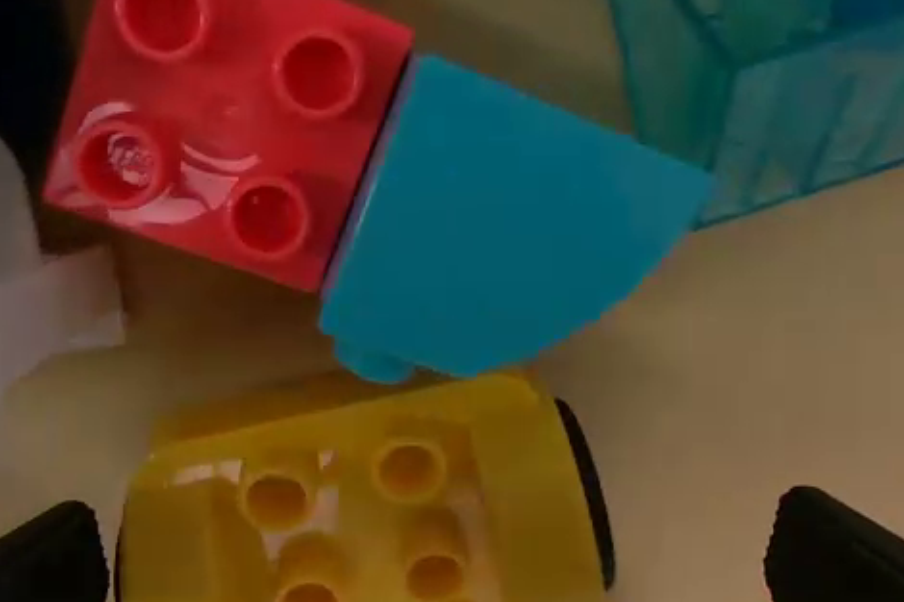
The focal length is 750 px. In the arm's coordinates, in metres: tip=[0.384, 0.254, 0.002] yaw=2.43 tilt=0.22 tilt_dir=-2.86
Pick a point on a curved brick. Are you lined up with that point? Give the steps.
Curved brick: at (504, 220)
Where the gripper would land: (435, 537)
Error right in the picture ≈ 0.007 m
Error up in the picture ≈ 0.041 m
Picture right, in the arm's axes = (cos(yaw), sin(yaw)) = (cos(2.43), sin(2.43)) = (-0.757, 0.653)
Picture up, in the arm's axes = (-sin(yaw), cos(yaw)) = (-0.653, -0.757)
Move = error right × picture right + error up × picture up = 0.007 × (-0.757, 0.653) + 0.041 × (-0.653, -0.757) = (-0.032, -0.026) m
New position = tip + move = (0.384, 0.254) + (-0.032, -0.026) = (0.352, 0.228) m
Length of the move = √((-0.032)² + (-0.026)²) = 0.041 m
Lined up (within 0.02 m)? 0.041 ≥ 0.02, so no
